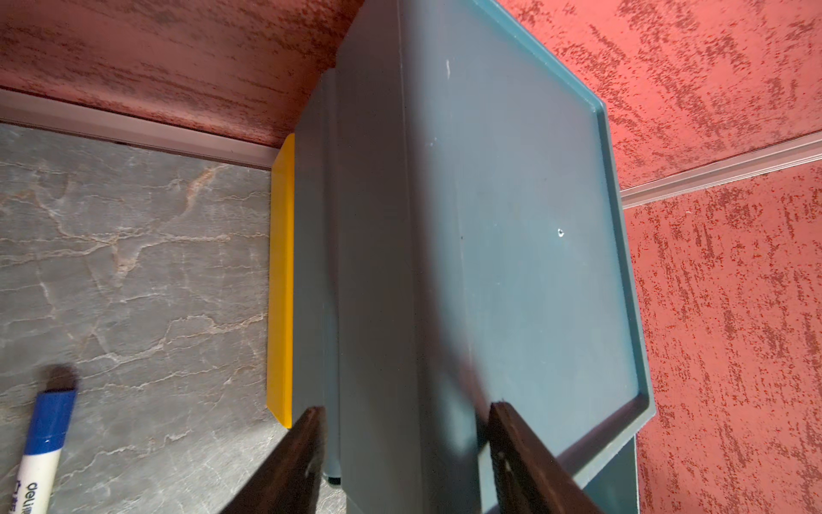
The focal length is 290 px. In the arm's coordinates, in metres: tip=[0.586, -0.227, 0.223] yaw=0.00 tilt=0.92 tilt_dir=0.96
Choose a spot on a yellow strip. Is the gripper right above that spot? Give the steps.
Yellow strip: pixel (281, 258)
Going straight down, the gripper lands at: (408, 418)
Gap right in the picture ≈ -0.009 m
Gap up in the picture ≈ 0.079 m
Picture right, in the arm's axes = (cos(yaw), sin(yaw)) = (cos(0.00), sin(0.00)) = (1.000, 0.000)
Picture up, in the arm's axes = (-sin(yaw), cos(yaw)) = (0.000, 1.000)
Move = gap right × picture right + gap up × picture up = -0.009 × (1.000, 0.000) + 0.079 × (0.000, 1.000) = (-0.009, 0.079) m
Goal = tip + move = (0.586, -0.227) + (-0.009, 0.079) = (0.577, -0.148) m
Length of the move = √((-0.009)² + 0.079²) = 0.080 m
Lined up (within 0.02 m)? 0.080 ≥ 0.02, so no
